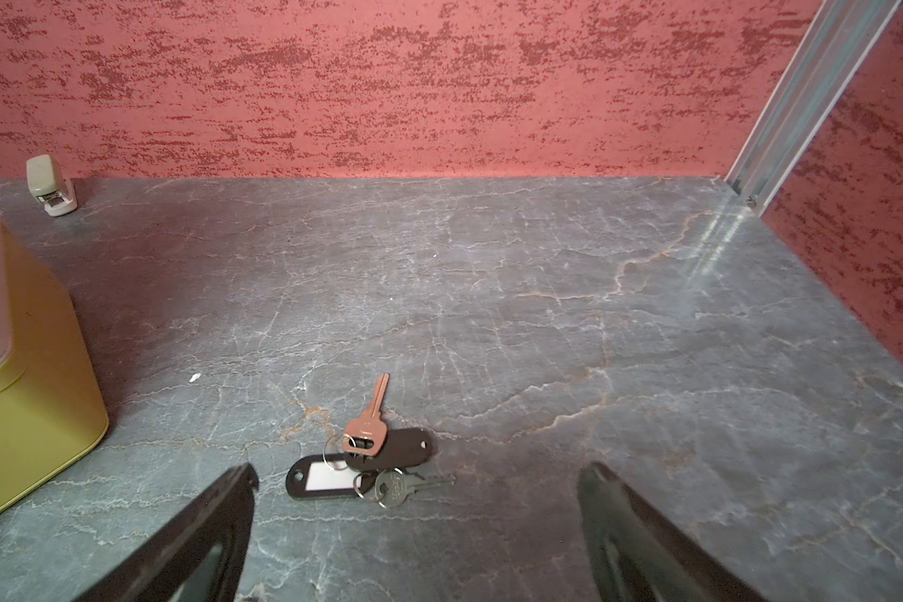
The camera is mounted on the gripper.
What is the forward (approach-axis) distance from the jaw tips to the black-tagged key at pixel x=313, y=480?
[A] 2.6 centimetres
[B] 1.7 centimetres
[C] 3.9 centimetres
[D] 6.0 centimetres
[D] 6.0 centimetres
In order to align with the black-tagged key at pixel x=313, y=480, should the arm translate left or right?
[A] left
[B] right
[A] left
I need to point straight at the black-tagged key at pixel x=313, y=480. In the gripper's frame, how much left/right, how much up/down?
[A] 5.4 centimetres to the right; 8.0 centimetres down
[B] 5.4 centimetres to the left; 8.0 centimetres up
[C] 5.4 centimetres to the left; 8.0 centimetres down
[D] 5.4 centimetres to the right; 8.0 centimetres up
[C] 5.4 centimetres to the left; 8.0 centimetres down
